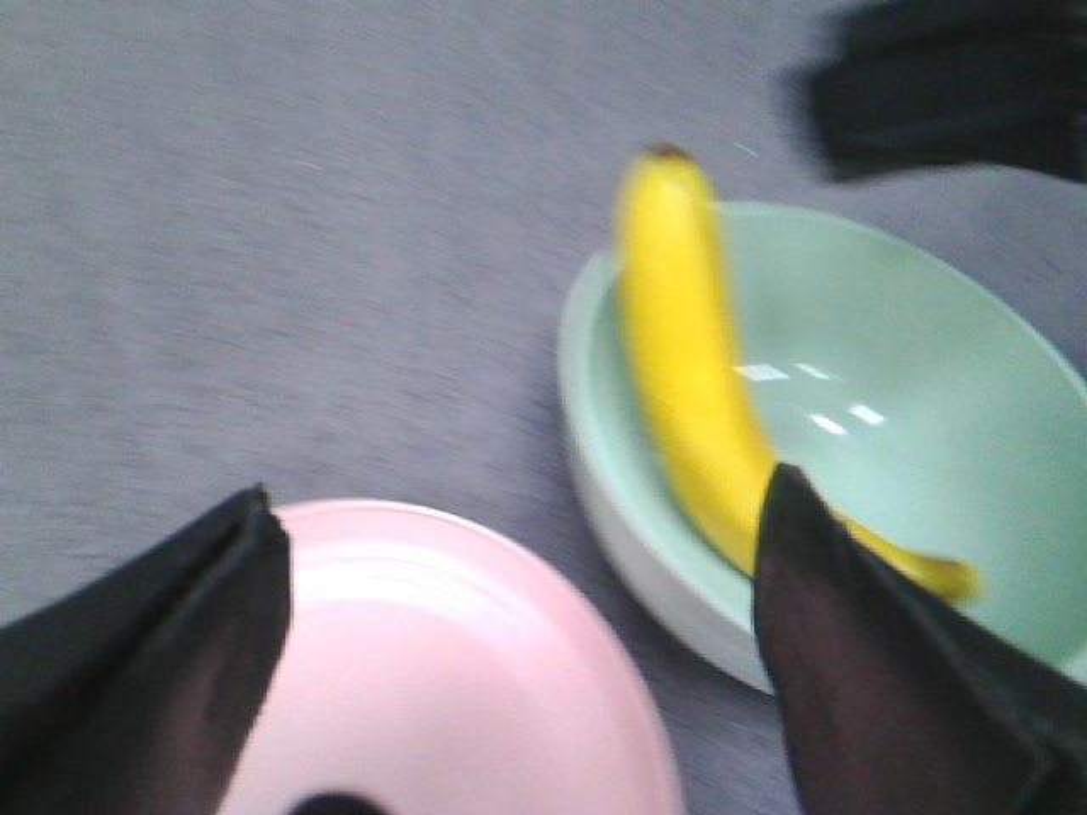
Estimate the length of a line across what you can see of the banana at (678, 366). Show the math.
Real size ~ 3.9 cm
Edges: (631, 378), (737, 353)
Size in the image = sqrt((737 - 631)**2 + (378 - 353)**2) = 109 px
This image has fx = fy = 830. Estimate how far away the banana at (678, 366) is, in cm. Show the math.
Depth = focal length * real size / size in the image = 830 * 3.9 / 109 = 29.7 cm
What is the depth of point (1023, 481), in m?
0.323
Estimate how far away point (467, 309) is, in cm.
41.1
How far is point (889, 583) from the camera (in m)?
0.087
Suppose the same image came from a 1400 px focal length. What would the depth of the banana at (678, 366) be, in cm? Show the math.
Depth = focal length * real size / size in the image = 1400 * 3.9 / 109 = 50.1 cm
